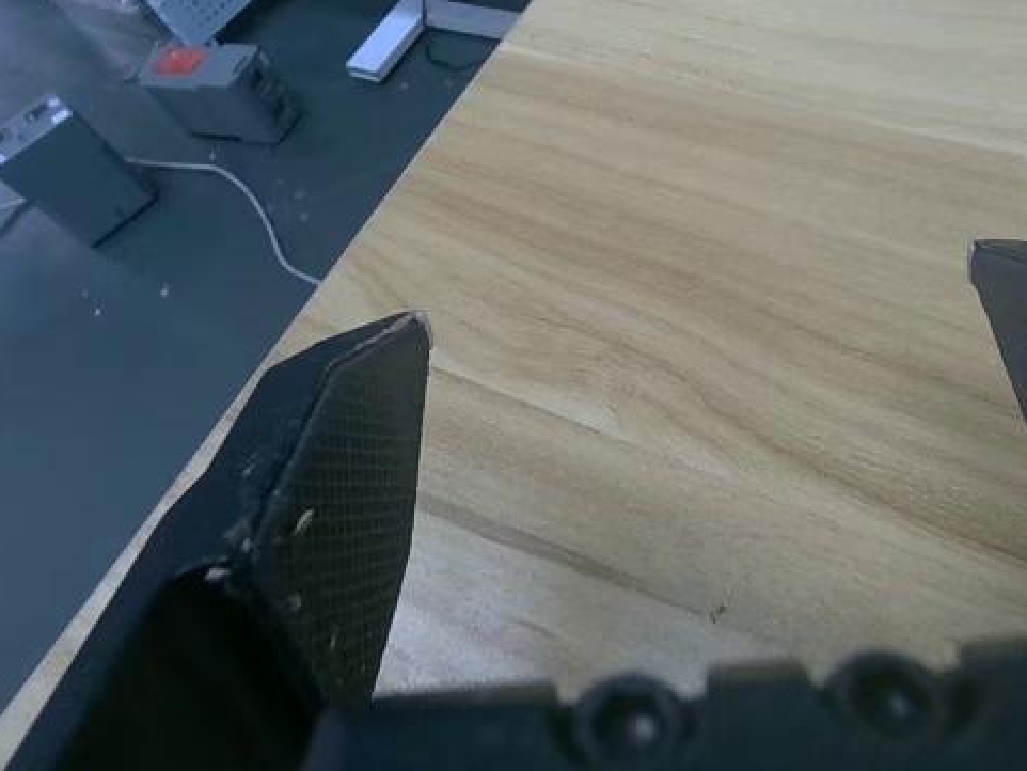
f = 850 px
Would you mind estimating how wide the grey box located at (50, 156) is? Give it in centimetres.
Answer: 11.7 centimetres
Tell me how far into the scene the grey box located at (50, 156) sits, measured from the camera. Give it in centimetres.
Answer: 105.8 centimetres
